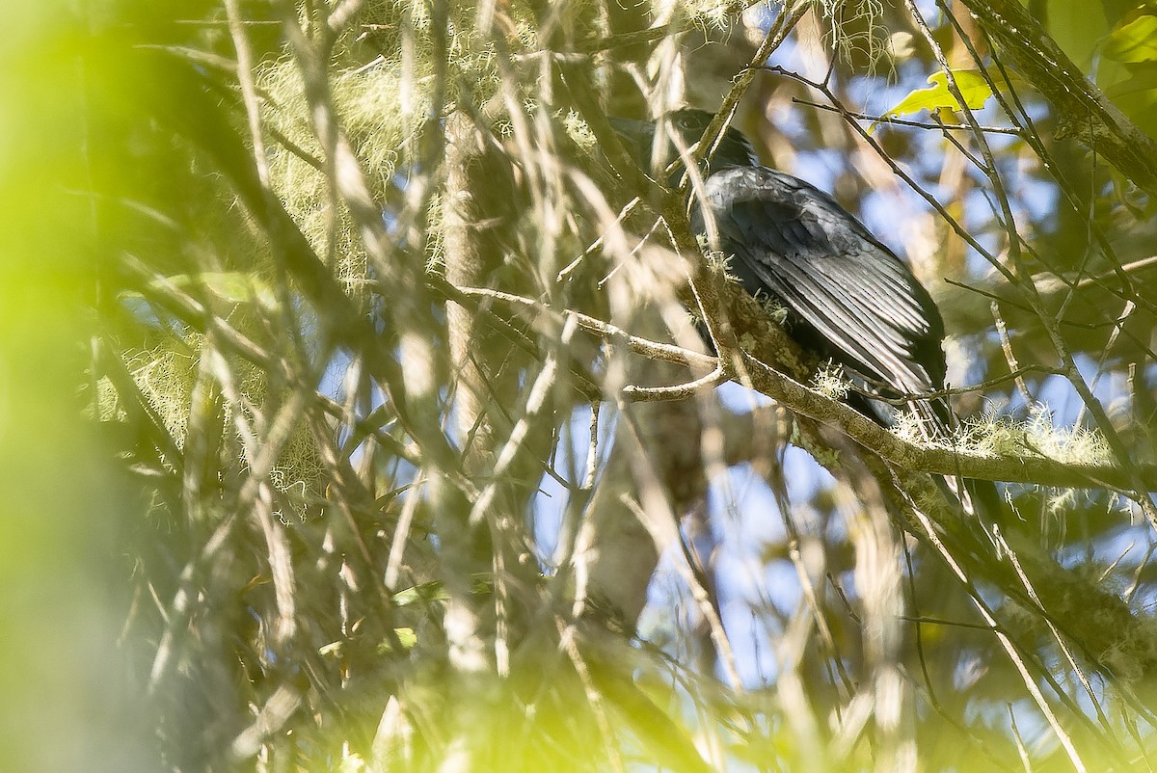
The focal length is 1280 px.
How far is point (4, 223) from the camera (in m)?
0.445
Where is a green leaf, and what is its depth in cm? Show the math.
Pixel: (227, 287)
Edge pixels: (150, 282), (276, 295)
Size in the image = √((276 − 150)² + (295 − 282)²) = 127 px
Physical size ≈ 6.0 cm
Distance = focal length × physical size / size in the image = 1280 × 6.0 / 127 = 60.5 cm
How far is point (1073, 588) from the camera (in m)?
0.903
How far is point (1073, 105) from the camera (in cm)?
81.2
